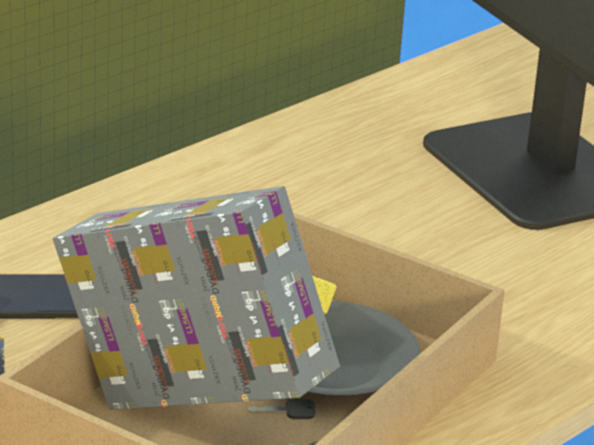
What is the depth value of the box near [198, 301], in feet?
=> I'd say 5.3 ft.
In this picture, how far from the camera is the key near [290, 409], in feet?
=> Estimated at 5.7 ft.
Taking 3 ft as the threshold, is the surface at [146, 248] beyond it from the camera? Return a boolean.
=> True
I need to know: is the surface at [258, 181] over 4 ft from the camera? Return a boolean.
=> True
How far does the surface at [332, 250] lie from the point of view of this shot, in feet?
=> Looks like 6.1 ft.
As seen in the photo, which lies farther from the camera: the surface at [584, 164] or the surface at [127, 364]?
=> I'd go with the surface at [584, 164].
